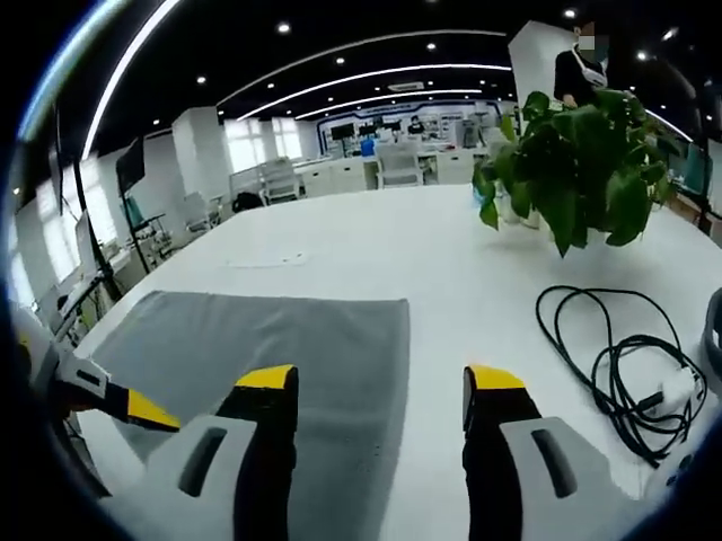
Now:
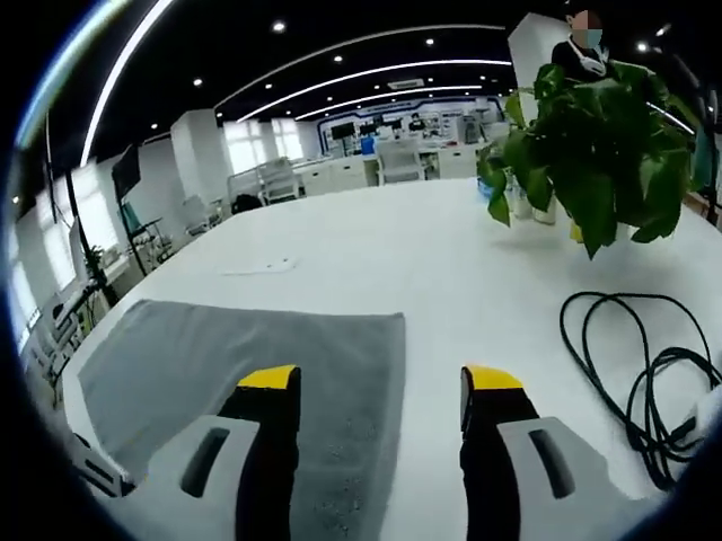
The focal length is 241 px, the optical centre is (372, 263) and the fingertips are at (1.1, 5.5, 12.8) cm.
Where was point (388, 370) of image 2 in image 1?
[394, 351]
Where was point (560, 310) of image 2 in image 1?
[536, 300]
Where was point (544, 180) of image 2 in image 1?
[526, 193]
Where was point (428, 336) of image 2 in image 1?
[427, 319]
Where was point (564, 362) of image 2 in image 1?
[539, 342]
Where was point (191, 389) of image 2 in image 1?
[209, 374]
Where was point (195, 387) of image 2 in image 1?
[214, 372]
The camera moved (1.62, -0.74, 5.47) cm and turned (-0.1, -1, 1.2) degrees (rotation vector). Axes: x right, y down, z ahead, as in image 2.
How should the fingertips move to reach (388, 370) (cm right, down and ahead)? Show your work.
In image 1: (394, 351)
Lens distortion: too large to triangulate
Depth ~ 19.9 cm
Right of the camera ~ 1.4 cm
Down from the camera ~ 9.6 cm
Offset = (right, down, depth) - fingertips = (1.4, 9.6, 19.9) - (1.1, 5.5, 12.8) = (0.3, 4.1, 7.1) cm
Between the fingers? no
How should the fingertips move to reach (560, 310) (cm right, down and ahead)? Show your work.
In image 1: (536, 300)
Lens distortion: too large to triangulate
Depth ~ 20.4 cm
Right of the camera ~ 20.9 cm
Down from the camera ~ 5.3 cm
Offset = (right, down, depth) - fingertips = (20.9, 5.3, 20.4) - (1.1, 5.5, 12.8) = (19.8, -0.2, 7.6) cm
Between the fingers? no
